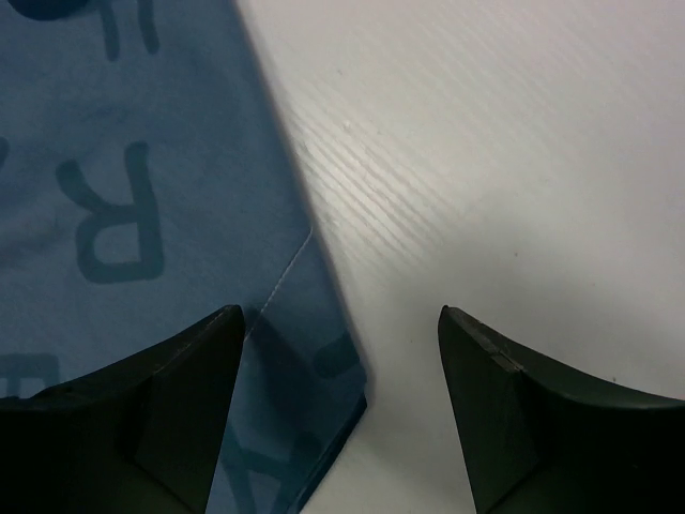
<question>Give me the range from the camera to point 171,126.</question>
<answer>Around 6.9 inches</answer>
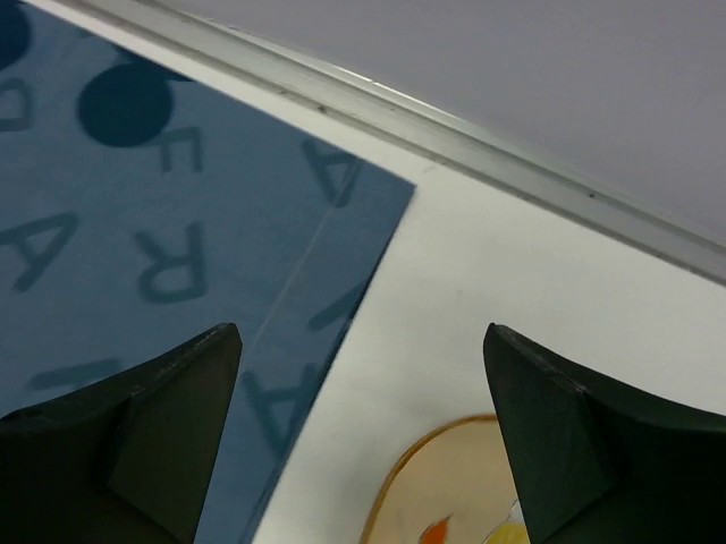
<question>Give me the range from the camera to point 296,237.</question>
<answer>Around 12.7 inches</answer>
